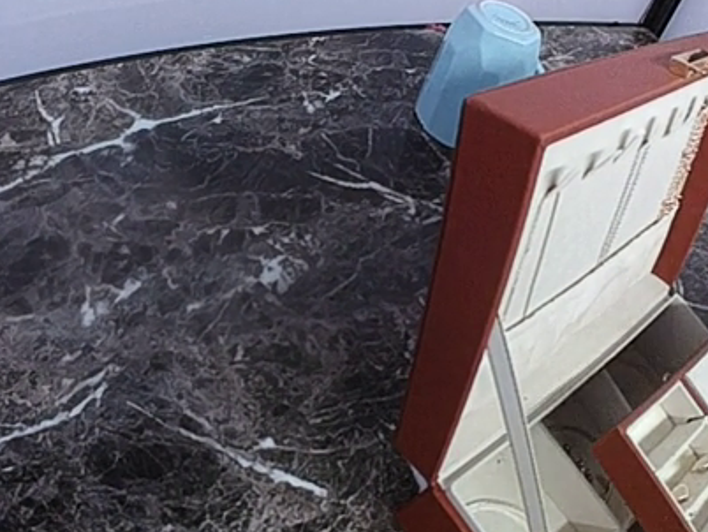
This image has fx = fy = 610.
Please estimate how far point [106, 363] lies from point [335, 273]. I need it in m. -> ~0.153m
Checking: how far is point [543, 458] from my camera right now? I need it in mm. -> ~330mm
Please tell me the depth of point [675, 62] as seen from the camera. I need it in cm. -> ~20.3cm
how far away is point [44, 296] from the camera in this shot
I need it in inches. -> ~12.8in
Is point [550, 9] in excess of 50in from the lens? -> Nope
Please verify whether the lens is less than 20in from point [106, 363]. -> Yep
